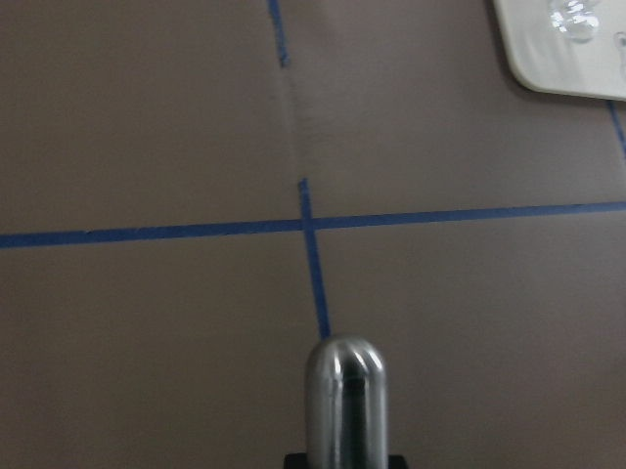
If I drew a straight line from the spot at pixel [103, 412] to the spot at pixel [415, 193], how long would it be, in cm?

30.4 cm.

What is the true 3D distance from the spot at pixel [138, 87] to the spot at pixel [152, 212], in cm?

10.3 cm.

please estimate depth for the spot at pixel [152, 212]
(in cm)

34.2 cm.

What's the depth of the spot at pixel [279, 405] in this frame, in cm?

33.8 cm.

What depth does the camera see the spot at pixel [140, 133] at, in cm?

35.1 cm.

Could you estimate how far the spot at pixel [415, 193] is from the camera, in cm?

41.8 cm.

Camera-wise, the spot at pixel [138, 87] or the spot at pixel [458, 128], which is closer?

The spot at pixel [138, 87].

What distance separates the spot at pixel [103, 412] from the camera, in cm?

30.3 cm.

